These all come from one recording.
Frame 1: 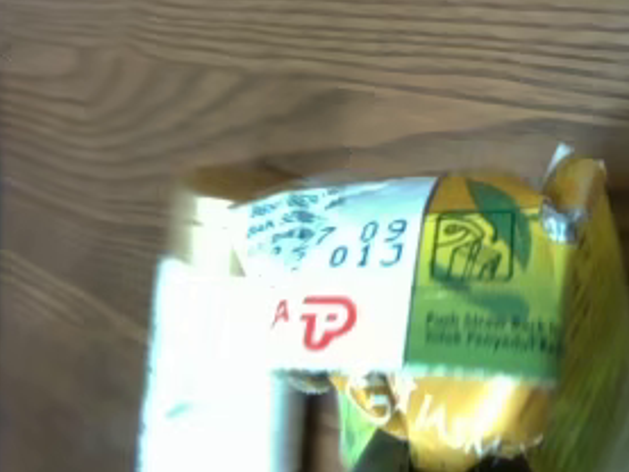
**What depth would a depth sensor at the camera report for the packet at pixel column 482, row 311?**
About 0.082 meters.

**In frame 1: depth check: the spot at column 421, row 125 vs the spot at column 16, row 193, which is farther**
The spot at column 16, row 193.

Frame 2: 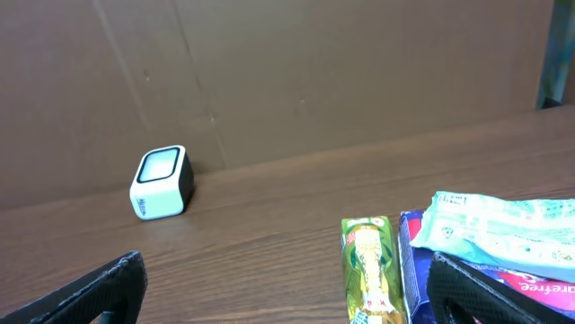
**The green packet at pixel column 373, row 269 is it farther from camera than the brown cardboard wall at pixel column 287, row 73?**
Nope.

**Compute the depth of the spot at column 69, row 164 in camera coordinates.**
About 0.671 meters.

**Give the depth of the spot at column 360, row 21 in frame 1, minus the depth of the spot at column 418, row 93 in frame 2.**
-0.346 meters.

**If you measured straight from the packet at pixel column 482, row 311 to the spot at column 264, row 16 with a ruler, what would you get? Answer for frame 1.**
About 0.218 meters.

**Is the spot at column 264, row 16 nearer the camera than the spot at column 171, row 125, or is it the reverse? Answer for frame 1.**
The spot at column 264, row 16.

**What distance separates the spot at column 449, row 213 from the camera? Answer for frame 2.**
About 0.263 meters.

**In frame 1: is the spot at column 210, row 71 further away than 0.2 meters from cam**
Yep.

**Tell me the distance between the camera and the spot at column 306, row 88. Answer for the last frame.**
About 0.589 meters.

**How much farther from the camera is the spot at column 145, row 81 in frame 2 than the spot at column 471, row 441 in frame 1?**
0.511 meters.

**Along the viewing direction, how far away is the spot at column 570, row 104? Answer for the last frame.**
About 0.581 meters.

